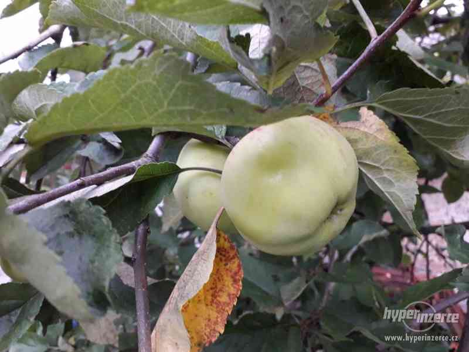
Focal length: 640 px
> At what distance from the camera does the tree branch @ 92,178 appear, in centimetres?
I'd estimate 31.7 centimetres.
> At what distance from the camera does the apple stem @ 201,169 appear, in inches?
Its depth is about 14.2 inches.
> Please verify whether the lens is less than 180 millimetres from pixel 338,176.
No.
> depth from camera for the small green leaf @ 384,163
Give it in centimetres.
34.2 centimetres.
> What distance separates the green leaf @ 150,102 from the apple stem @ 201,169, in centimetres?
Around 11.0 centimetres.
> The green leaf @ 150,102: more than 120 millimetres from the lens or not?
Yes.
